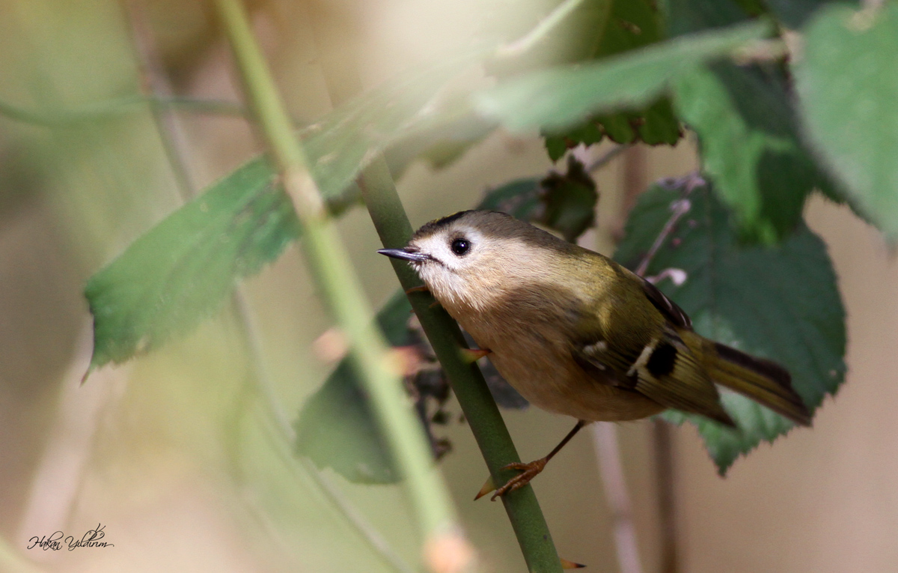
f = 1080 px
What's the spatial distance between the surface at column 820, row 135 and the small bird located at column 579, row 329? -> 10.0 cm
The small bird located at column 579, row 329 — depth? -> 22.0 cm
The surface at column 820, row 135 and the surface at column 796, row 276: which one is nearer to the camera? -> The surface at column 820, row 135
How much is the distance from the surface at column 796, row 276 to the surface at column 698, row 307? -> 2.0 cm
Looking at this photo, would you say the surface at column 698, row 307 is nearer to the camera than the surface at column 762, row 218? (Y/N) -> N
